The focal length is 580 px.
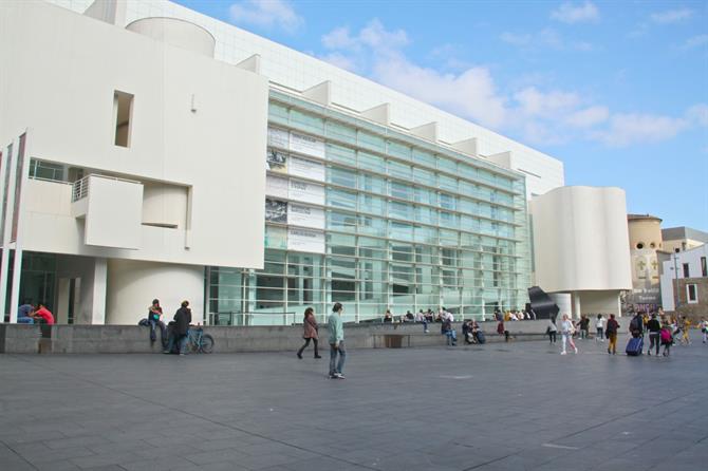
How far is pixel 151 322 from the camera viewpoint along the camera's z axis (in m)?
18.8

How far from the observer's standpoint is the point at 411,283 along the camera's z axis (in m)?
44.2

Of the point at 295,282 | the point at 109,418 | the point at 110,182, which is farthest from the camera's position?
the point at 295,282

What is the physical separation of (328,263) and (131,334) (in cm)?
2100

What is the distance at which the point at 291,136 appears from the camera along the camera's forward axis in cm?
3675

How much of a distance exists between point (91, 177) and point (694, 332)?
52980mm

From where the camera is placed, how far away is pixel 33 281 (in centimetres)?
2800

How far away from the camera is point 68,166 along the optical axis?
25469 mm

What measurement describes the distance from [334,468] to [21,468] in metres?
2.58

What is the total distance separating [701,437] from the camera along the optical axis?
6.37 meters

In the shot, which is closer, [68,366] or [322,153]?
[68,366]

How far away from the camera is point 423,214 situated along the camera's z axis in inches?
1816

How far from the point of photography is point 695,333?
50500 mm

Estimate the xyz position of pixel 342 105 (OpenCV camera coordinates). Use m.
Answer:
(-0.90, -10.54, 46.69)

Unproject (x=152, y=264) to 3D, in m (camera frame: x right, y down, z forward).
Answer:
(-9.50, 1.37, 27.27)

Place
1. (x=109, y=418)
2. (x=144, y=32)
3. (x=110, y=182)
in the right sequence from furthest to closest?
1. (x=144, y=32)
2. (x=110, y=182)
3. (x=109, y=418)

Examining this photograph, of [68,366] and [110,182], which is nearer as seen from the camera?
[68,366]

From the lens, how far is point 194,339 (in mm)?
19219

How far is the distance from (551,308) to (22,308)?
1732 inches

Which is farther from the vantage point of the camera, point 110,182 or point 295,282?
point 295,282

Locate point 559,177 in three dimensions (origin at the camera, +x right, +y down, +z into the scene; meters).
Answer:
(25.72, -7.21, 72.31)

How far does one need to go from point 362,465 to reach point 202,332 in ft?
50.0

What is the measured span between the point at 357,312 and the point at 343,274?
2873 millimetres
